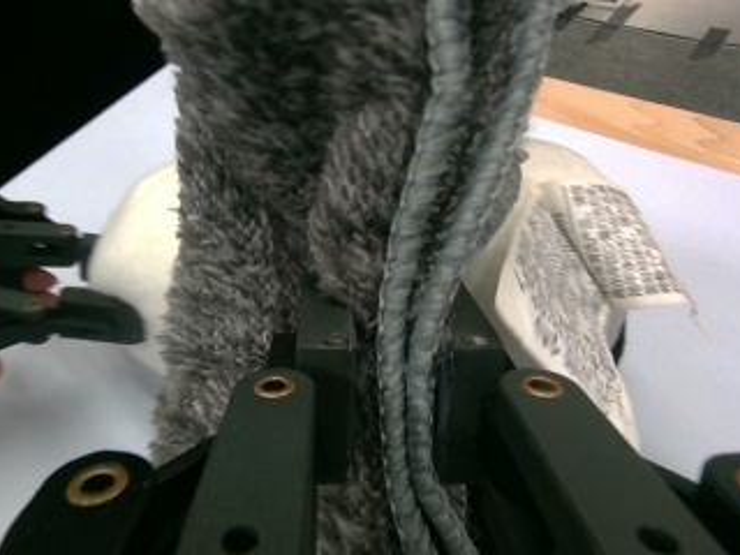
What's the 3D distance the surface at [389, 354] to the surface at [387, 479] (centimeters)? about 2.2 centimeters
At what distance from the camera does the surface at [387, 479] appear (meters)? about 0.085 meters
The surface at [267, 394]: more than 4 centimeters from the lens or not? yes
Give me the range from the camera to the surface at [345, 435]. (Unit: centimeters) about 7.8 centimeters
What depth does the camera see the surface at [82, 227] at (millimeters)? about 377 millimeters
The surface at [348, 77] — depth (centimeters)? about 8.0 centimeters
